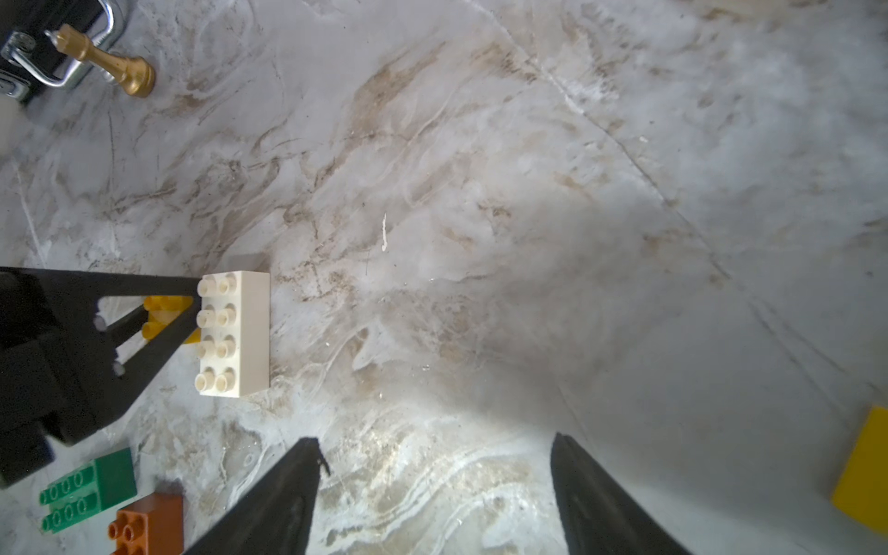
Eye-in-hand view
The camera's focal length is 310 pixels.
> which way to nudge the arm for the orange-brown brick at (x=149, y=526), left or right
left
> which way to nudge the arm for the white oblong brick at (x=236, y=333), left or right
left
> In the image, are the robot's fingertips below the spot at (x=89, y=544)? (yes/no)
no
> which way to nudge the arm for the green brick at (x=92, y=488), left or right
left
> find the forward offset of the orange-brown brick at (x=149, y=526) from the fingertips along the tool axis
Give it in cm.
3.9 centimeters
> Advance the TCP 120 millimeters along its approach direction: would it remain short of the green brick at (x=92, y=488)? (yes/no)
no
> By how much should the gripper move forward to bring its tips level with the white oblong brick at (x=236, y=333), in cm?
7.4 centimeters
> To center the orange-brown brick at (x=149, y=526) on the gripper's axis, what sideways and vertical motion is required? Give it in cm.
17.3 centimeters left and 12.0 centimeters down
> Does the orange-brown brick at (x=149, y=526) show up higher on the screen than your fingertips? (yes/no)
no
